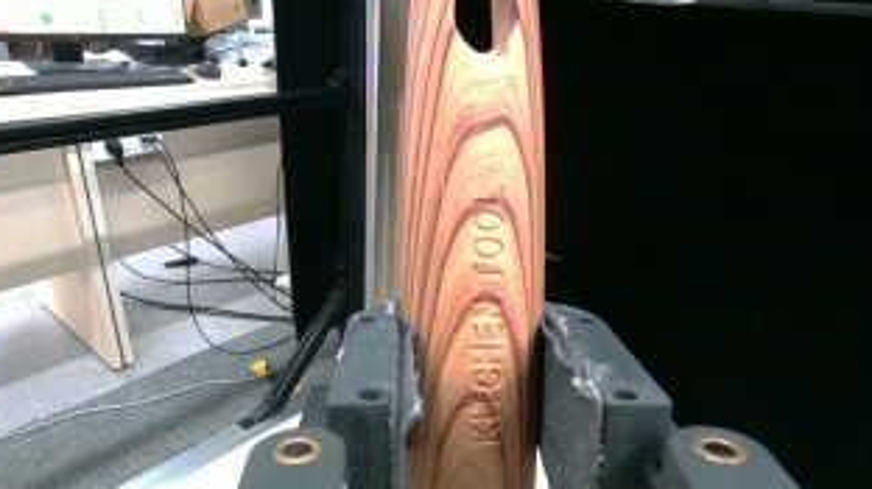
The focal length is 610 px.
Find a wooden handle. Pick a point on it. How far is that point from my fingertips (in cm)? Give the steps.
Where the fingertips would meet: at (473, 350), depth ≈ 11.4 cm
Wooden handle: at (473, 322), depth ≈ 10.2 cm
Forward = object depth - fingertip depth = 10.2 - 11.4 = -1.2 cm
Right of the fingertips ≈ -0.1 cm
Down from the fingertips ≈ -0.5 cm
Total distance = √(forward² + right² + down²) = √((-1.2)² + (-0.1)² + (-0.5)²) = 1.3 cm
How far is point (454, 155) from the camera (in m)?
0.097
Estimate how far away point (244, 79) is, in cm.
164.9
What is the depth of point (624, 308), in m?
1.160
